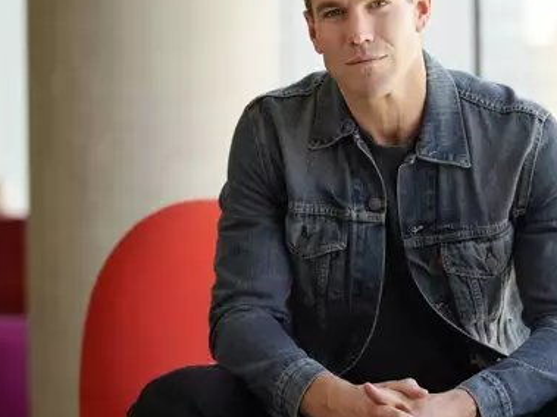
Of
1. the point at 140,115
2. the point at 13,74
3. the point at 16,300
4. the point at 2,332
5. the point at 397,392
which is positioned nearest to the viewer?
the point at 397,392

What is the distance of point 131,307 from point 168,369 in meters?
0.14

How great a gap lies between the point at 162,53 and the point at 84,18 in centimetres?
23

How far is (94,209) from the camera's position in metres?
3.67

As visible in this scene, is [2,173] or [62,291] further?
[2,173]

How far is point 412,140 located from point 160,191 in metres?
1.52

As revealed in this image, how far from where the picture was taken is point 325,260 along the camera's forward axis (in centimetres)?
218

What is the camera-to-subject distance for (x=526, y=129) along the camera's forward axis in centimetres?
214

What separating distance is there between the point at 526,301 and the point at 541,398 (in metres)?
0.18

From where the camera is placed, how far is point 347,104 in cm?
222

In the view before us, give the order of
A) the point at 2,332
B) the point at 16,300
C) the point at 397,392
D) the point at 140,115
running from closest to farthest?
the point at 397,392 → the point at 140,115 → the point at 2,332 → the point at 16,300

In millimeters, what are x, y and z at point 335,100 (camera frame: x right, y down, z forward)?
(90, -170, 2228)

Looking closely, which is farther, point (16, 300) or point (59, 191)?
point (16, 300)

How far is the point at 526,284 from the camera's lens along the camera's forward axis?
6.95 feet

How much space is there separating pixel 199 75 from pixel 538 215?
1.67 metres

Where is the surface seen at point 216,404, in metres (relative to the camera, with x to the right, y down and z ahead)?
(-0.09, 0.28, 2.02)

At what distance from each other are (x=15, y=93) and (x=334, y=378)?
10600mm

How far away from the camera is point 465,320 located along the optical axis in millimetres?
2143

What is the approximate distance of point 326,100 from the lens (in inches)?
88.0

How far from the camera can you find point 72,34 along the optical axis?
3659 millimetres

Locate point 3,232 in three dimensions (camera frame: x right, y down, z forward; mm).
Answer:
(-1252, 110, 6448)

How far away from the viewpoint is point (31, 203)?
152 inches

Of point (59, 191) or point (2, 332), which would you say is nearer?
point (59, 191)
